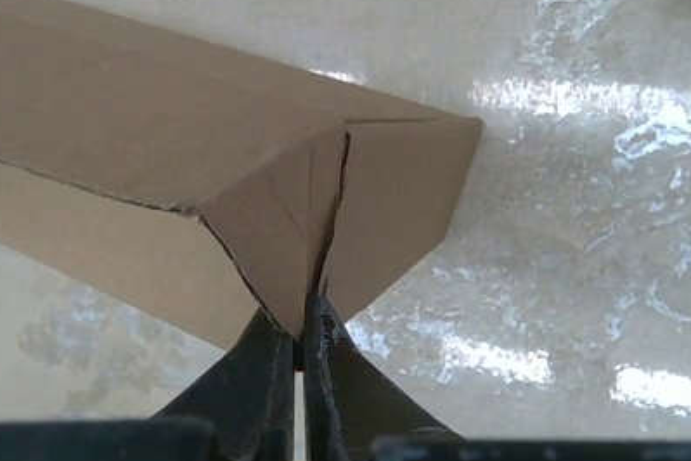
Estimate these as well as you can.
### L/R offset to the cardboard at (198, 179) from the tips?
Left 1.8 cm

